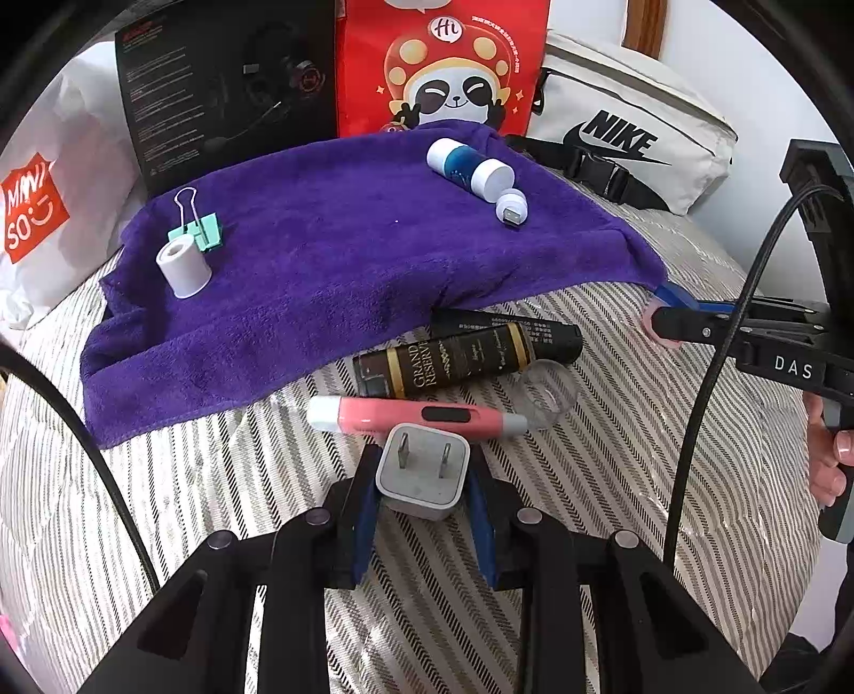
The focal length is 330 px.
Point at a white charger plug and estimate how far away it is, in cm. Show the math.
Pixel: (422, 470)
Edges: (380, 461), (464, 482)
Apparent span = √((464 − 380)² + (482 − 461)²) = 87 px
True span ≈ 2.7 cm
Distance from the camera = focal length × true span / apparent span = 330 × 2.7 / 87 = 10.2 cm
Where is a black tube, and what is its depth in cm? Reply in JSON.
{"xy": [534, 334], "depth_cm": 15.3}
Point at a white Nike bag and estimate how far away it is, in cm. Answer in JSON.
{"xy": [630, 134], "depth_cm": 25.8}
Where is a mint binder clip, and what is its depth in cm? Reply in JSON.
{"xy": [200, 227], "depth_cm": 17.9}
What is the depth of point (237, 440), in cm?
12.6
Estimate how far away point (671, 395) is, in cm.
15.2
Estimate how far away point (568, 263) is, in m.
0.170
